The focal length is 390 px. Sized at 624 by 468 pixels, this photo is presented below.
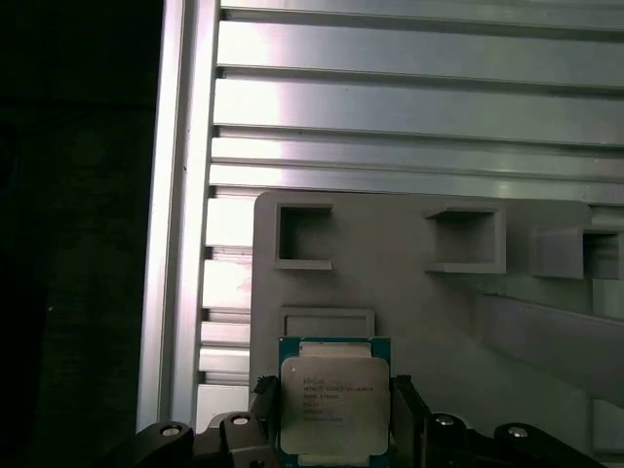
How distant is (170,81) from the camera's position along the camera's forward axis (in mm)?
253

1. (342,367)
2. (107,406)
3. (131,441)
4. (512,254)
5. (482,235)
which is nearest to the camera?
(131,441)

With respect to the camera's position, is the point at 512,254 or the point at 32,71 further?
the point at 32,71

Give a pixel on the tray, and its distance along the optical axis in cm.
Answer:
(409,283), 24.3 cm

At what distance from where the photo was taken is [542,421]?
0.24 metres

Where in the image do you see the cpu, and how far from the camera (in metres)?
[333,390], 0.151 metres

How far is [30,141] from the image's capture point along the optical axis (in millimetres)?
1088

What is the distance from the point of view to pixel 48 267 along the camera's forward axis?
1076mm

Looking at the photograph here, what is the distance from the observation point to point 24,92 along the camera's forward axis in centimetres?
109.1

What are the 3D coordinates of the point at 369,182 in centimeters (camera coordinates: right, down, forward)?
(3.8, -3.7, 25.3)

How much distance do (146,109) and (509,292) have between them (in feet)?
3.62

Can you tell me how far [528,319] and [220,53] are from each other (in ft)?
0.80

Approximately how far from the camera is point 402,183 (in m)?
0.25

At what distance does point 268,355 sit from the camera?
240 mm

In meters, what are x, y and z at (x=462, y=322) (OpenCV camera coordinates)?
(0.096, 0.052, 0.243)

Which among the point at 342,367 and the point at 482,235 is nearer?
the point at 342,367

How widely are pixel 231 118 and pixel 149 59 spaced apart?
102.3 cm

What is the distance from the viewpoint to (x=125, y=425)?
105.6 centimetres

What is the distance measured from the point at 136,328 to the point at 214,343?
93.8cm
